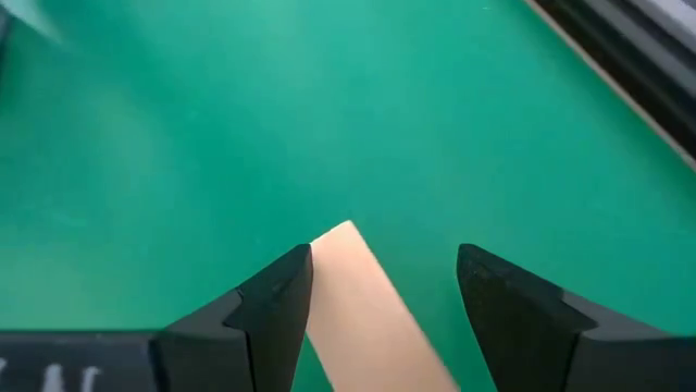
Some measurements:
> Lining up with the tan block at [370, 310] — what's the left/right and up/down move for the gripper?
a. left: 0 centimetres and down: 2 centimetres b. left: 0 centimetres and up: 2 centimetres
a. left: 0 centimetres and down: 2 centimetres
